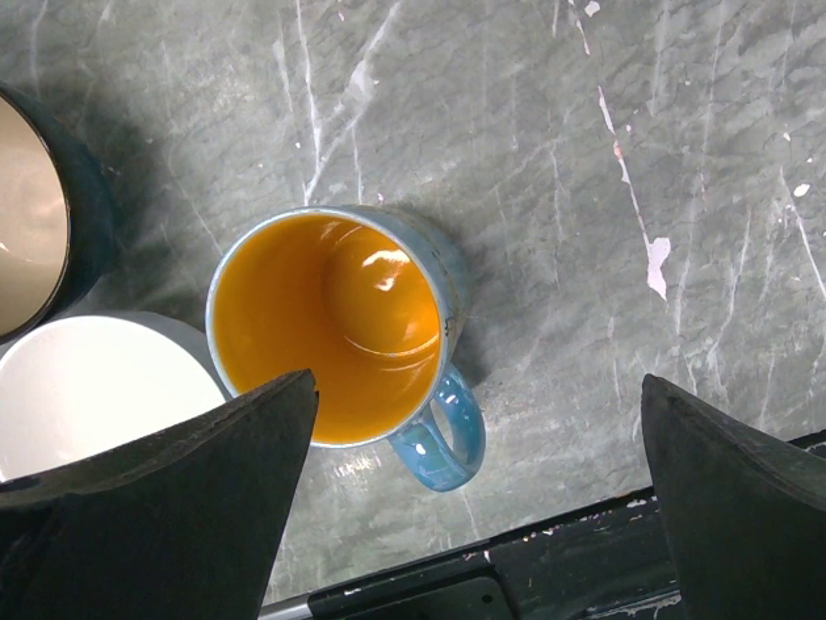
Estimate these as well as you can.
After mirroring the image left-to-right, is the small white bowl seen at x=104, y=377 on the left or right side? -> right
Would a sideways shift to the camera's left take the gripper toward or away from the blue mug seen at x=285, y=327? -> toward
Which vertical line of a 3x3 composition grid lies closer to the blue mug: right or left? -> left
